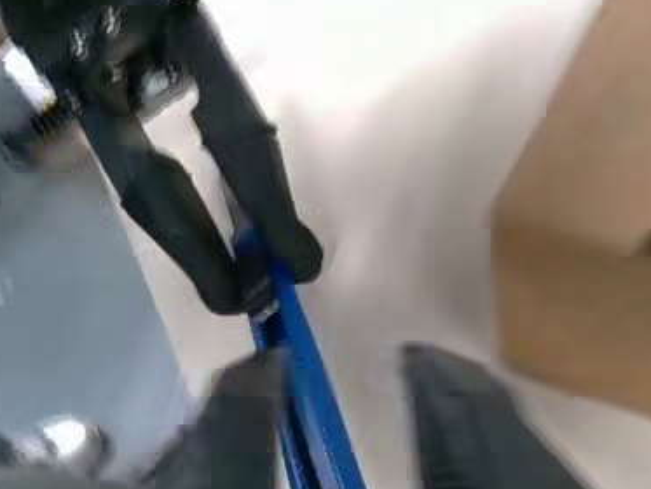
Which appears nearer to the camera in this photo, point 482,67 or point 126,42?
point 126,42

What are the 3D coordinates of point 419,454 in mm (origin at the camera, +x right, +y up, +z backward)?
(11, -24, -77)

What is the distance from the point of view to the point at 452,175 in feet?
0.758

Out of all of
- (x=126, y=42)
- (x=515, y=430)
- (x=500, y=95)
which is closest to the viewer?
(x=515, y=430)

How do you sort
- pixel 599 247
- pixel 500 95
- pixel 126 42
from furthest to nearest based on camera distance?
1. pixel 500 95
2. pixel 126 42
3. pixel 599 247

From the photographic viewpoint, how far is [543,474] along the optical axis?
0.068m

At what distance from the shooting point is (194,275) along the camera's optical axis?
0.184 metres

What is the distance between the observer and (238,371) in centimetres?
8.5

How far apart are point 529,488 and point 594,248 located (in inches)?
3.07

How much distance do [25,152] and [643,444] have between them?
19.4 cm

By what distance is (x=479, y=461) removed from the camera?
2.67 inches

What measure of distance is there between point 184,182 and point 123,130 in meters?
0.022

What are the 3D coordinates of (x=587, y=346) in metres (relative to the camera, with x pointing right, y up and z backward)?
(0.060, -0.023, -0.158)

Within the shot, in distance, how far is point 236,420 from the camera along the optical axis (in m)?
0.073

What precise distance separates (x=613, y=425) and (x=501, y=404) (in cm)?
10.5

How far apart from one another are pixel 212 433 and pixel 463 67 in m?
0.217

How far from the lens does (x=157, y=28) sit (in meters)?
0.182

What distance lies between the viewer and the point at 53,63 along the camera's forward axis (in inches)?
6.97

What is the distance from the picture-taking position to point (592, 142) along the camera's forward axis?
148mm

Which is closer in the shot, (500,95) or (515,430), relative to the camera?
(515,430)

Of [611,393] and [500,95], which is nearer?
[611,393]

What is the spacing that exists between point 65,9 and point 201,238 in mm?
65

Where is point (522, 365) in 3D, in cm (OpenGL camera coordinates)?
(5.1, -3.1, -17.9)
